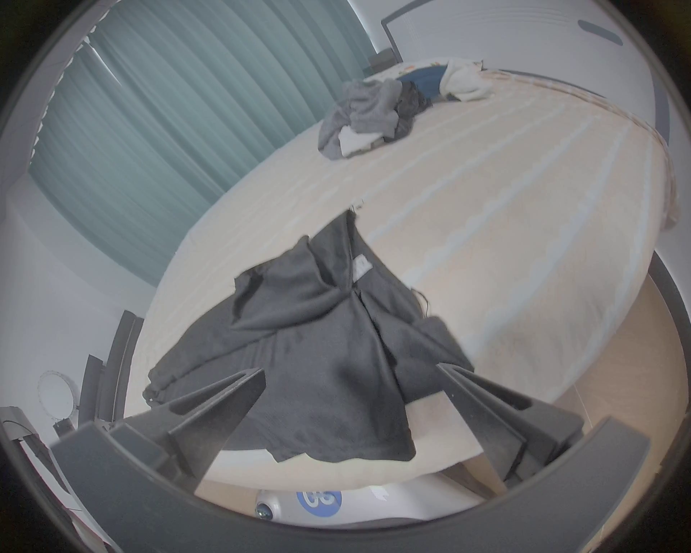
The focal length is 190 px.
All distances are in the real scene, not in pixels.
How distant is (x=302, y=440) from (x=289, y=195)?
0.44 m

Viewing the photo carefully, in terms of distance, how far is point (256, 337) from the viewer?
20.1 centimetres

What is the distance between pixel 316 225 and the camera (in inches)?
10.89

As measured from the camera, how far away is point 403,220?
20.3 centimetres

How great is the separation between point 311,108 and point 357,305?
163.2 cm

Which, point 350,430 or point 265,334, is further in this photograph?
point 265,334

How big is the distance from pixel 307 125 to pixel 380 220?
1513mm

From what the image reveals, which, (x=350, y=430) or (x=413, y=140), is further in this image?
(x=413, y=140)

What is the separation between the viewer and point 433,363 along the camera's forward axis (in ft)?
0.37

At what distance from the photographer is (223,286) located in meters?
0.33

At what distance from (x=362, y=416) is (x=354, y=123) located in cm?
45.1

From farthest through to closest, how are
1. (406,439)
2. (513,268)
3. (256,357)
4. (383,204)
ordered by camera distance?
(383,204) → (256,357) → (513,268) → (406,439)

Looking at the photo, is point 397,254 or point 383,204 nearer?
point 397,254

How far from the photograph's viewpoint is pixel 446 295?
139 millimetres

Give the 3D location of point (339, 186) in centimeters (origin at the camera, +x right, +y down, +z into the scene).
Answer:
(-0.9, -15.9, 31.1)

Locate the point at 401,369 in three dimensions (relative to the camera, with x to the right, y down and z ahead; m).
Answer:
(0.039, 0.064, 0.118)

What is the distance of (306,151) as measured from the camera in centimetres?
58.5

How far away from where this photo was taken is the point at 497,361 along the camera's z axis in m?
0.10

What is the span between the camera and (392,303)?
0.485 ft

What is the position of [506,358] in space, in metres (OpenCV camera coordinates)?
(0.109, 0.055, 0.095)

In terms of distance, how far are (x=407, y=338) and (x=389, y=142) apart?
382 millimetres

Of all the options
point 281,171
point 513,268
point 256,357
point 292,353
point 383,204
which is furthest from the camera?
point 281,171

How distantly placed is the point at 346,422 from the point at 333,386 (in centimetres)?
2.9
